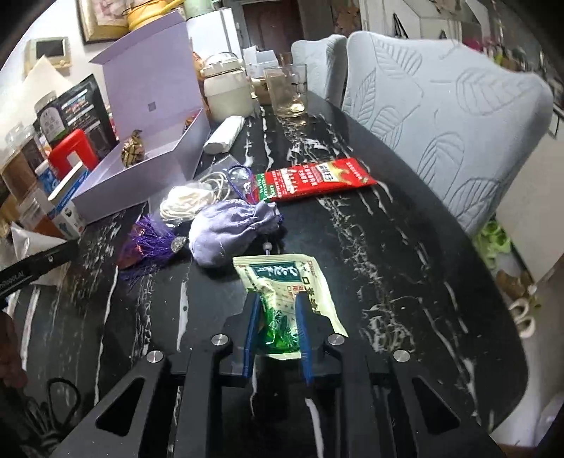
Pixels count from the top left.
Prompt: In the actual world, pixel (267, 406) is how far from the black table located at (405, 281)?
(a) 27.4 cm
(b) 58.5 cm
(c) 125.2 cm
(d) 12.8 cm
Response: d

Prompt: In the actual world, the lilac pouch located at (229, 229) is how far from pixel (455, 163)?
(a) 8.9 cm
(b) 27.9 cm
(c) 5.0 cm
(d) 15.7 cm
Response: b

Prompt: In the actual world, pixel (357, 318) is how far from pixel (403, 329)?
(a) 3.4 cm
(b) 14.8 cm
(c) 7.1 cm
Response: a

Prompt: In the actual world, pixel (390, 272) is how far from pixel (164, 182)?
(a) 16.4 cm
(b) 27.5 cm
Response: b

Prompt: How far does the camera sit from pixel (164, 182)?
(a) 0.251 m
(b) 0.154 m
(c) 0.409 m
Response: a

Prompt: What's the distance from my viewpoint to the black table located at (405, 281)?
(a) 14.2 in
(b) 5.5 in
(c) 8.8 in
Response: b

